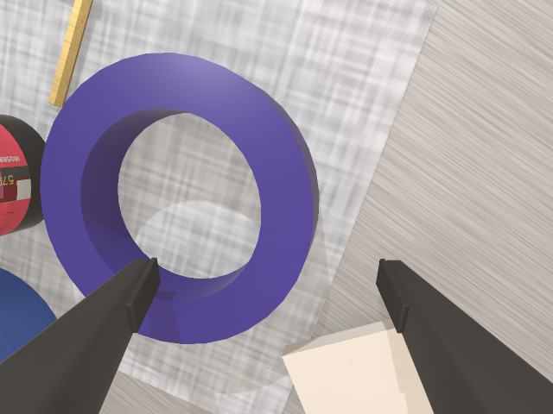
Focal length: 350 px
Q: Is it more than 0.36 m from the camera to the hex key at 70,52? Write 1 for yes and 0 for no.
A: 0
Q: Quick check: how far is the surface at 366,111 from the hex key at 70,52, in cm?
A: 12.9 cm
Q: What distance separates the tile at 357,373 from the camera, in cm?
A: 15.0 cm
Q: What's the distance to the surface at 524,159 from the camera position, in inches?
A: 5.1 in
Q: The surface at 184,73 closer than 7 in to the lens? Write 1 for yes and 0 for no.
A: 1
